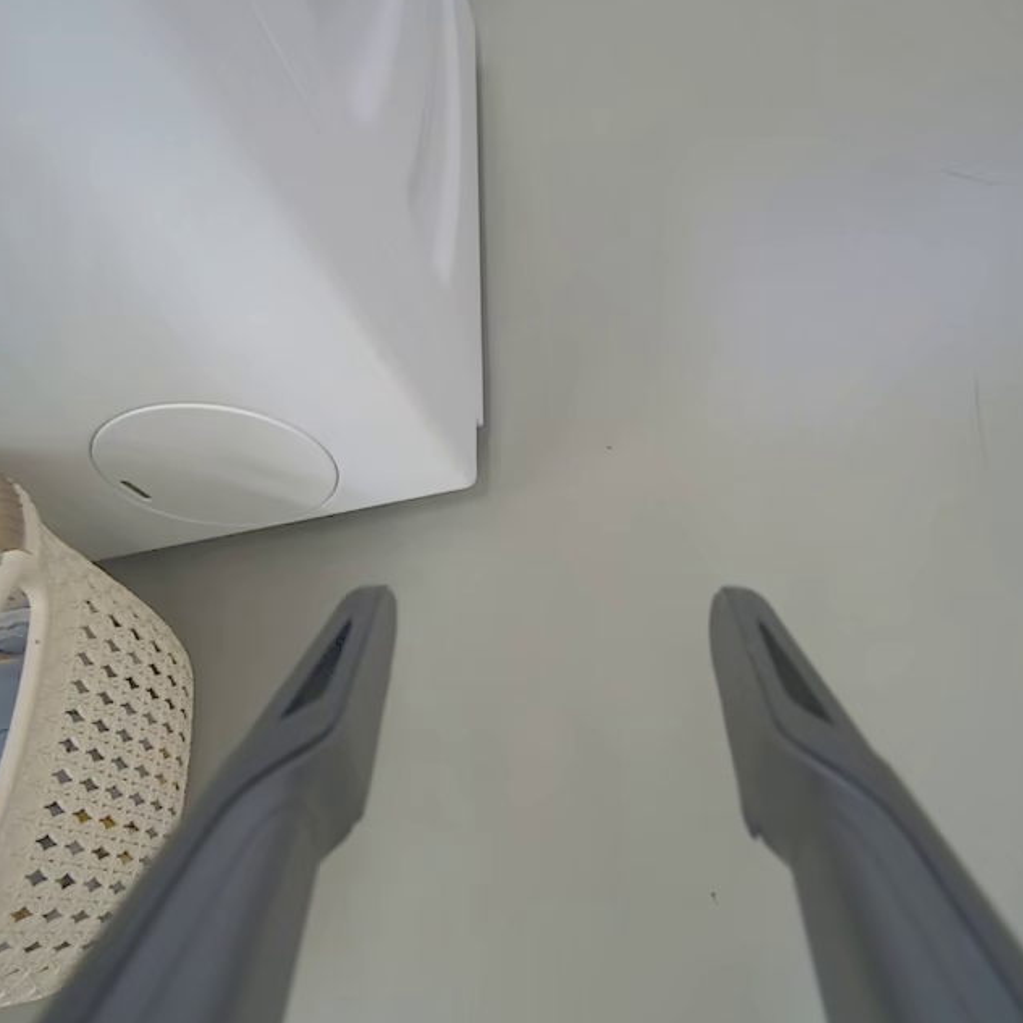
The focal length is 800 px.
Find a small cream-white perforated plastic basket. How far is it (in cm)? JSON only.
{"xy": [115, 710], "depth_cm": 33.0}
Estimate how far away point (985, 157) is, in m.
0.418
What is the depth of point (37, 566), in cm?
29.7
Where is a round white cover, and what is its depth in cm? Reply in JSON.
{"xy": [214, 464], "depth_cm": 35.6}
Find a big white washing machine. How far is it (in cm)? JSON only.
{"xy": [28, 223], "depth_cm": 23.6}
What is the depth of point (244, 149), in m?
0.223
